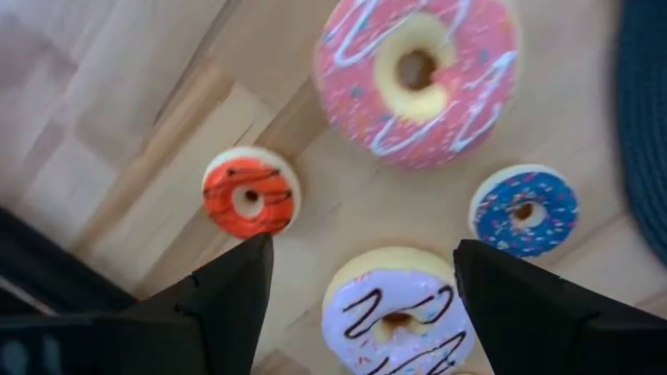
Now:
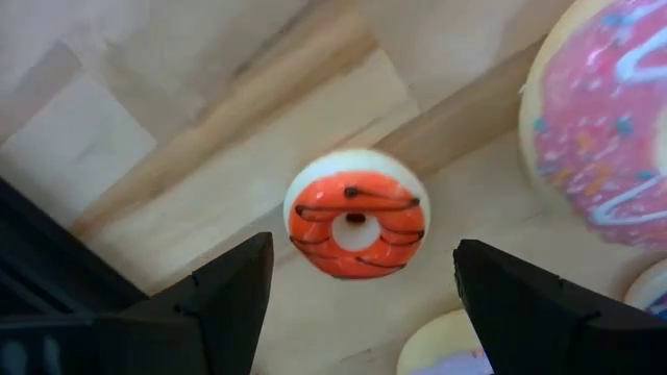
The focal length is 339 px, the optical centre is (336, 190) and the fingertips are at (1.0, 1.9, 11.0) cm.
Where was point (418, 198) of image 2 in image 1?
[278, 169]
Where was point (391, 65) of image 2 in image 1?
[246, 89]
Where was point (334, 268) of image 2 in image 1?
[238, 229]
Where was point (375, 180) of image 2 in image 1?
[245, 162]
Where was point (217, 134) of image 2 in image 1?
[154, 158]
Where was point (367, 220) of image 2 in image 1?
[258, 195]
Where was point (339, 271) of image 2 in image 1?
[242, 231]
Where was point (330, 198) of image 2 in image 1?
[221, 179]
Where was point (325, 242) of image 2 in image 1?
[228, 212]
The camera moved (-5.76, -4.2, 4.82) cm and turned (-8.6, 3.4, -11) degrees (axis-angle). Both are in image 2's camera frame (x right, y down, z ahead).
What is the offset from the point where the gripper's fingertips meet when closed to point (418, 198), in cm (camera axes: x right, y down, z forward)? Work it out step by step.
In image 1: (278, 169)
Lens distortion: small
Without the rotation = (278, 169) rotated by (8.6, -3.4, 11) degrees = (266, 104)
Parallax in x = 266 - 418 = -152 px
Pixels from centre = 266 - 336 = -70 px
Depth = (focal length · move right - pixels from centre · move ahead) / parallax = (339 · (-5.76) - (-70) · 4.82) / (-152) = (-1952.64 - (-337.4)) / (-152) = -1615.24 / (-152) = 10.6 cm
Right of the camera = (x - centre x) · depth / focal length = (418 - 336) · 10.6 / 339 = 2.6 cm
Down from the camera = (y - centre y) · depth / focal length = (198 - 190) · 10.6 / 339 = 0.3 cm
Offset = (right, down, depth) - fingertips = (2.6, 0.3, 10.6) - (1.0, 1.9, 11.0) = (1.6, -1.6, -0.4) cm
Would the fingertips close on that exact spot? maybe
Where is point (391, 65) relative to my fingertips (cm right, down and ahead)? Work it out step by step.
In image 1: (246, 89)
Lens distortion: small
Without the rotation = (246, 89) rotated by (8.6, -3.4, 11) degrees = (246, 9)
Parallax in x = 246 - 391 = -145 px
Pixels from centre = 246 - 336 = -90 px
Depth = (focal length · move right - pixels from centre · move ahead) / parallax = (339 · (-5.76) - (-90) · 4.82) / (-145) = (-1952.64 - (-433.8)) / (-145) = -1518.84 / (-145) = 10.5 cm
Right of the camera = (x - centre x) · depth / focal length = (391 - 336) · 10.5 / 339 = 1.7 cm
Down from the camera = (y - centre y) · depth / focal length = (65 - 190) · 10.5 / 339 = -3.9 cm
Offset = (right, down, depth) - fingertips = (1.7, -3.9, 10.5) - (1.0, 1.9, 11.0) = (0.7, -5.8, -0.5) cm
Would the fingertips close on that exact spot? no
